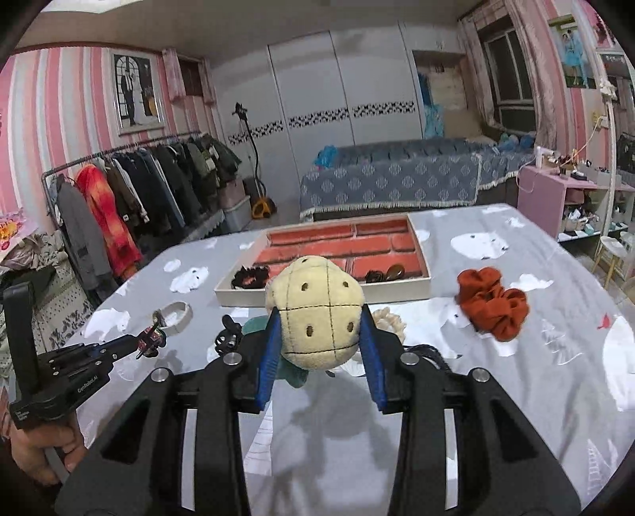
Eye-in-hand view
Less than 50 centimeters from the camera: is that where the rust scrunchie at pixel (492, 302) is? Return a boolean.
true
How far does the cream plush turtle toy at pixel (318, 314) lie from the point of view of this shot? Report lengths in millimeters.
roughly 113 millimeters
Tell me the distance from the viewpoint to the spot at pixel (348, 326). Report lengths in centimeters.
roughly 11.4 centimeters
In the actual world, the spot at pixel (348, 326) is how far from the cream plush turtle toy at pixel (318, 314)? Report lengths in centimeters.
roughly 1.6 centimeters
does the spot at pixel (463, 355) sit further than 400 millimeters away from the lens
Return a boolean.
false
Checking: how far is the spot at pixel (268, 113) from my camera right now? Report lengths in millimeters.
roughly 3155 millimeters
